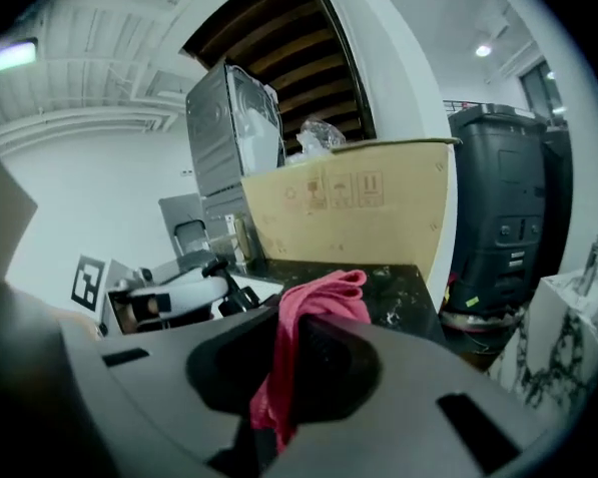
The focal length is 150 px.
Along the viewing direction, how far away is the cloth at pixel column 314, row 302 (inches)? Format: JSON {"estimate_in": 3.9}
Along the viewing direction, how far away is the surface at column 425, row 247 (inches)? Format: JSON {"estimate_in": 11.6}
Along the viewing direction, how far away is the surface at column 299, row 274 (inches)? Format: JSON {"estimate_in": 15.0}
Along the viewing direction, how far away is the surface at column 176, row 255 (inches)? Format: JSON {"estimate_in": 67.2}
